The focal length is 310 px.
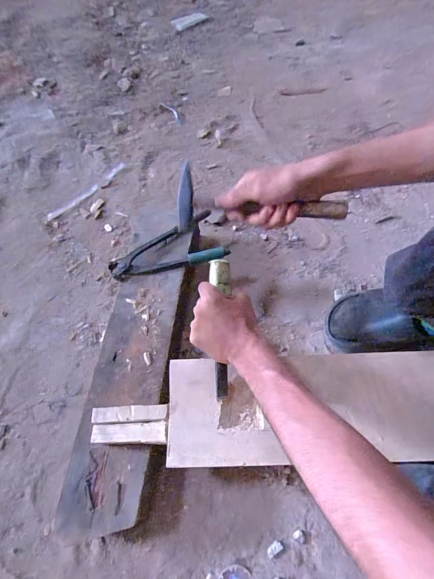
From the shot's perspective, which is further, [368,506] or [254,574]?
[254,574]

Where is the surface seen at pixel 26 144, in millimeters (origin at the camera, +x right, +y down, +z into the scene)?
(-505, -384, 818)

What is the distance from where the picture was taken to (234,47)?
95.0cm

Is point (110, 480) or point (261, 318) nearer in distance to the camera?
point (110, 480)

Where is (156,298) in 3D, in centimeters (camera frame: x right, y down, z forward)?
(-10.5, 1.6, 54.0)

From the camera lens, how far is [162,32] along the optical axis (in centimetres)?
100.3

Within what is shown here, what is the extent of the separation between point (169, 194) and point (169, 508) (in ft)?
2.077

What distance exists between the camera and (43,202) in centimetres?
74.3

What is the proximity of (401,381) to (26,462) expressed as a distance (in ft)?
1.996

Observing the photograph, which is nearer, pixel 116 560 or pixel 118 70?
pixel 116 560

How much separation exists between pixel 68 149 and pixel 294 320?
2.378ft

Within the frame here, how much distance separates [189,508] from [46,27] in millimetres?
1481

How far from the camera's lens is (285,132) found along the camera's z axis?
81.8 cm

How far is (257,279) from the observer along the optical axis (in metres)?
0.630

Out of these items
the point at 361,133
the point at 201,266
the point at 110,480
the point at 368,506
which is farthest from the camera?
the point at 361,133

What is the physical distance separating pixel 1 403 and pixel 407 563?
628 millimetres

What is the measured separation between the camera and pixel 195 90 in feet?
2.950

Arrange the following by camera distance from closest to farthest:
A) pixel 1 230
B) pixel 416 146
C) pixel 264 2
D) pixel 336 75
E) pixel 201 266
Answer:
pixel 416 146 → pixel 201 266 → pixel 1 230 → pixel 336 75 → pixel 264 2

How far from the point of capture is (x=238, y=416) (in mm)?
426

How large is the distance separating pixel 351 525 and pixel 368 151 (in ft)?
1.201

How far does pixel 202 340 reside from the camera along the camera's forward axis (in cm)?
40.1

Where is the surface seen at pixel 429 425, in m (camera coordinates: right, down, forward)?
(0.283, 0.181, 0.412)

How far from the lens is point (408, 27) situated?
974 millimetres
